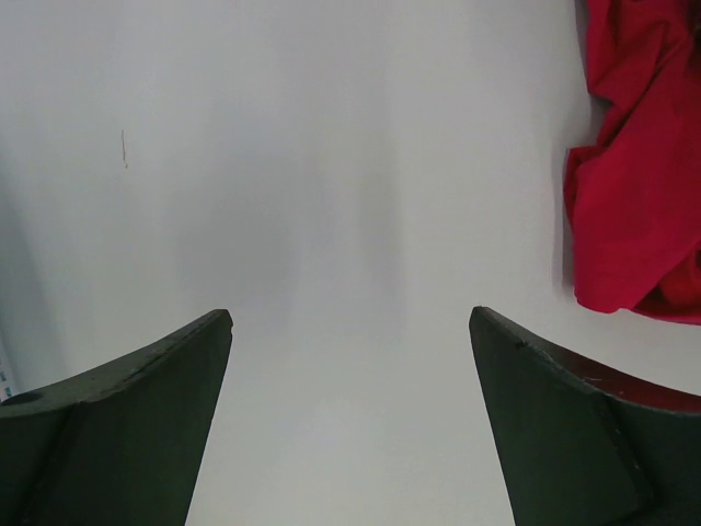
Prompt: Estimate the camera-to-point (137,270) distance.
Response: 283 mm

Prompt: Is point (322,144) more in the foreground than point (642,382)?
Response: Nope

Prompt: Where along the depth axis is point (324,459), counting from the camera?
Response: 304 mm

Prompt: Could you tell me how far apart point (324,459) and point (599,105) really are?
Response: 330 mm

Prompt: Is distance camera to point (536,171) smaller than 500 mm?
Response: Yep

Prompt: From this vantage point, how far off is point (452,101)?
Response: 305 mm

